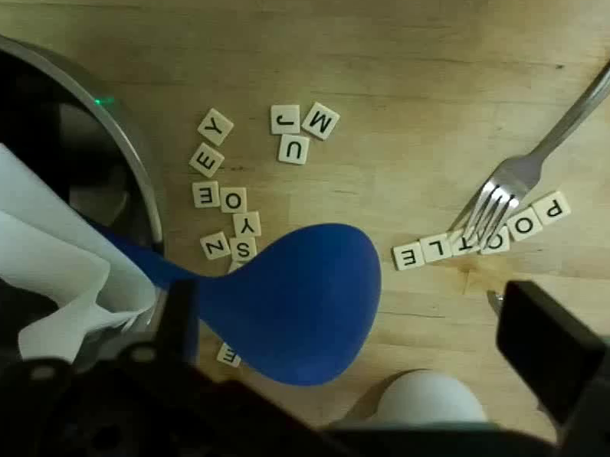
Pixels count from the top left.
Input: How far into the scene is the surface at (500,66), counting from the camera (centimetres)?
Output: ~36.0 cm
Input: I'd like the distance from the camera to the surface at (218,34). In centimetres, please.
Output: ~35.4 cm
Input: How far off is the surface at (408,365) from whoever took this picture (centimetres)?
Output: ~44.8 cm
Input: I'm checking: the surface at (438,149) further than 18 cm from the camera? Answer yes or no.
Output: yes
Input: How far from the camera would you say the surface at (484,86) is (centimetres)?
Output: ~36.4 cm
